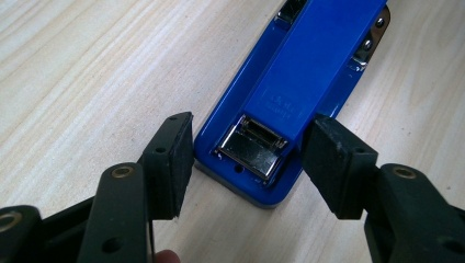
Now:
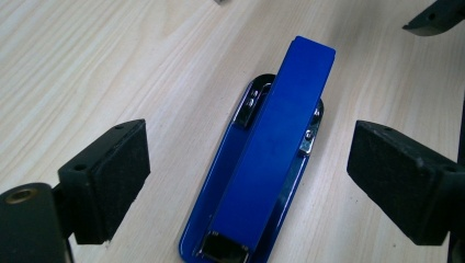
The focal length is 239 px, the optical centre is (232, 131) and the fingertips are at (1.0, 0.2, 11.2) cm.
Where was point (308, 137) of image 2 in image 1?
[367, 47]
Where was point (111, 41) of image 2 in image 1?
out of view
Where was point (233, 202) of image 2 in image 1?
[275, 79]
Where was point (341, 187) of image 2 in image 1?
[392, 116]
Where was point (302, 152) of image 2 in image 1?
[354, 63]
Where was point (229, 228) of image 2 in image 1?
[269, 109]
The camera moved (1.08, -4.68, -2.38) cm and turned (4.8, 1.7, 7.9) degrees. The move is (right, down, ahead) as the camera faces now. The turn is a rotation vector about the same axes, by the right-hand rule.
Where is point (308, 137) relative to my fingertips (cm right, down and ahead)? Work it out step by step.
In image 1: (367, 47)
Lens distortion: small
Without the rotation = (367, 47) rotated by (-4.8, -1.7, -7.9) degrees = (343, 54)
Shift in y = 54 - 137 = -83 px
Pixels from centre = 54 - 131 = -77 px
Depth = (focal length × move down - pixels from centre × move ahead) / shift = (239 × (-4.68) - (-77) × (-2.38)) / (-83) = (-1118.52 - 183.26) / (-83) = -1301.78 / (-83) = 15.7 cm
Right of the camera = (x - centre x) × depth / focal length = (308 - 232) × 15.7 / 239 = 5.0 cm
Down from the camera = (y - centre y) × depth / focal length = (137 - 131) × 15.7 / 239 = 0.4 cm
From the fingertips = (right, down, depth) - fingertips = (5.0, 0.4, 15.7) - (1.0, 0.2, 11.2) = (4.0, 0.2, 4.5) cm
Is that point where the fingertips would close? no
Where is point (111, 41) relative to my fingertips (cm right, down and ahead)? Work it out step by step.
In image 1: out of view, so can't triangulate
Depth by eye ≈ 19.2 cm
Right of the camera ≈ -9.9 cm
Down from the camera ≈ -7.4 cm
From the fingertips = (right, down, depth) - fingertips = (-9.9, -7.4, 19.2) - (1.0, 0.2, 11.2) = (-10.9, -7.6, 8.0) cm
Is that point where the fingertips would close? no
